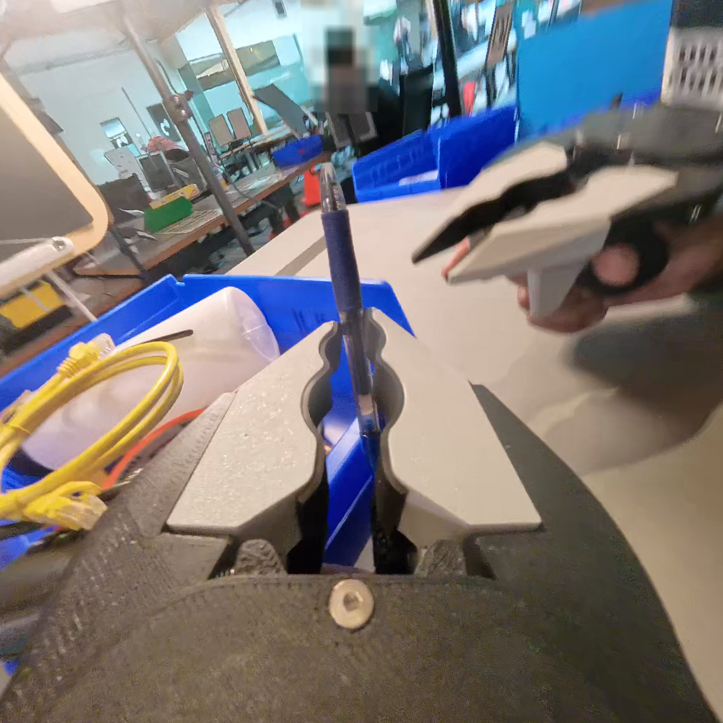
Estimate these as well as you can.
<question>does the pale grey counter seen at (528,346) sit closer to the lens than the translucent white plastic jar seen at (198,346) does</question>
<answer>no</answer>
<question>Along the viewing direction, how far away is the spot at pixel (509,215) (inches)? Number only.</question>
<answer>7.5</answer>
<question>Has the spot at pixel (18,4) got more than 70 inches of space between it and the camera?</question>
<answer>yes</answer>
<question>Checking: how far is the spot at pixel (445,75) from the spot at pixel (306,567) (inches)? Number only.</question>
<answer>62.8</answer>
